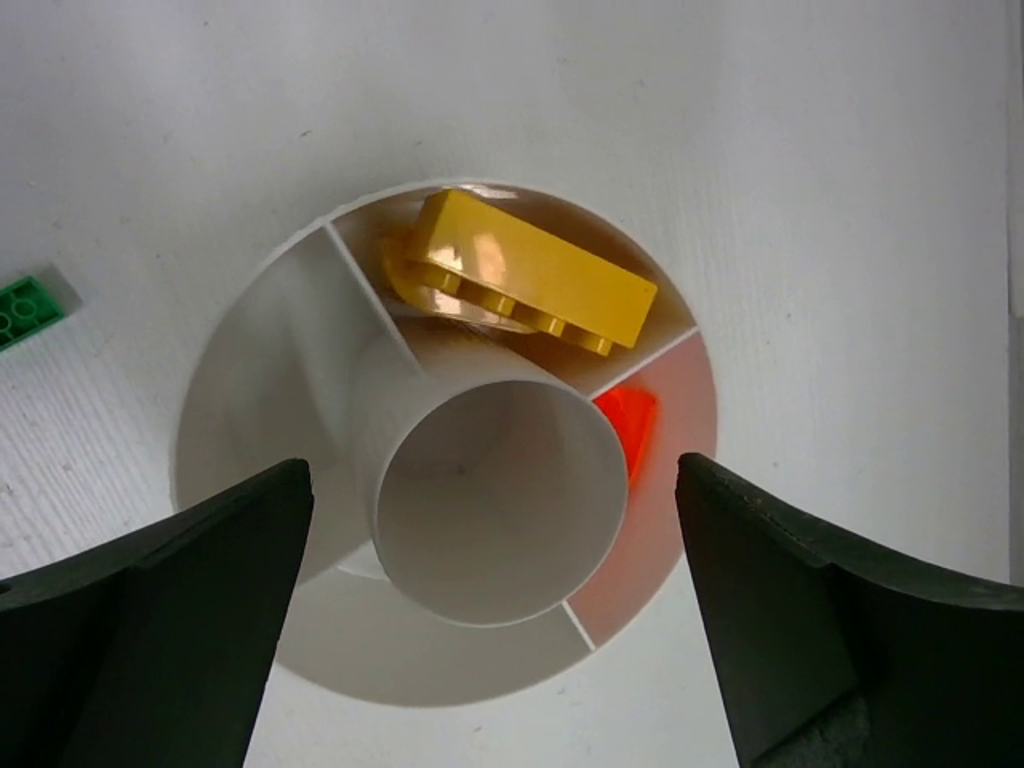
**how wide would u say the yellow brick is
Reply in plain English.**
My estimate is 0.023m.

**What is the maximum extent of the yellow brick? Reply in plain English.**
0.066m or so.

